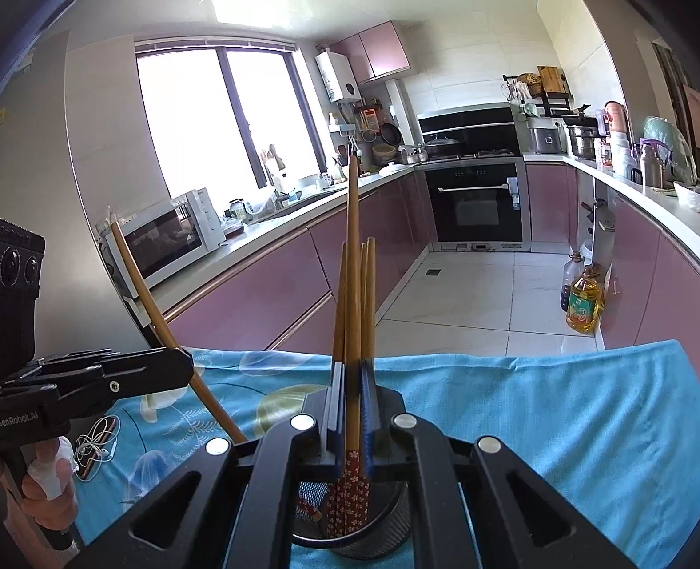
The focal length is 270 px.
**Question:** From the camera's point of view, is the spot at 551,227 more than 0.99 metres away?
**Answer:** Yes.

**Question:** The microwave near 171,236 vs the blue flowered cloth near 548,422: is the first one nearer the camera?
**Answer:** No.

**Question:** Which one is closer up, the spot at 189,112 or the spot at 430,216?
**Answer:** The spot at 189,112.

